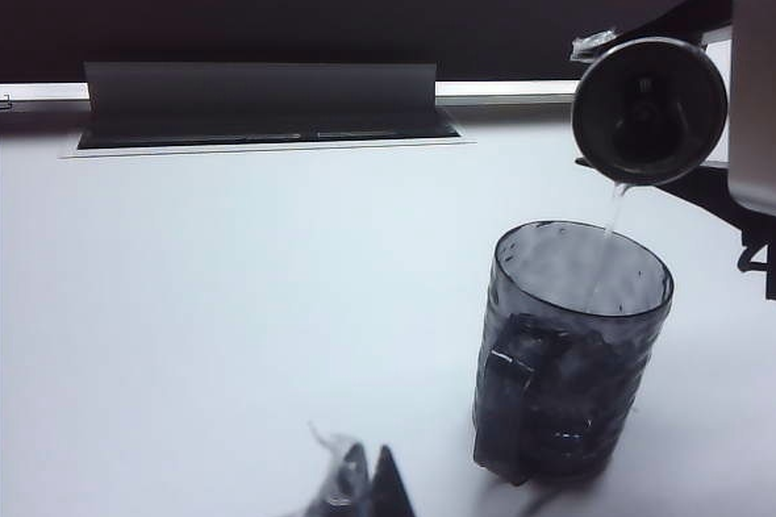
Q: How far apart are the fingertips and the cup? (in inches) Just the number.
A: 6.1
